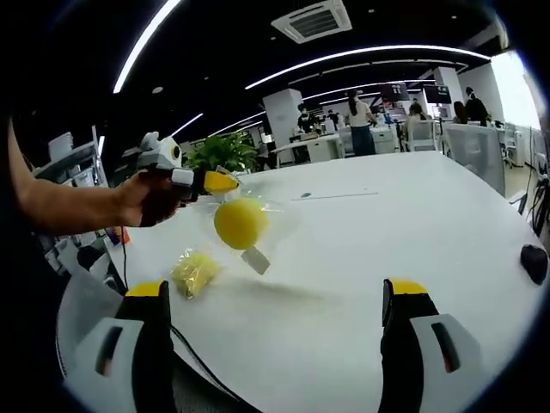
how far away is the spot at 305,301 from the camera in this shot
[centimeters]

23.9

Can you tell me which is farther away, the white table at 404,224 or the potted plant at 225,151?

potted plant

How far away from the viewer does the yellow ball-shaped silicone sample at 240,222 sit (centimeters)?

25.2

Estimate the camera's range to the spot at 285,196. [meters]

0.698

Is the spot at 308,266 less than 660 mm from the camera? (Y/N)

Y

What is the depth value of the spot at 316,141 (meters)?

3.095

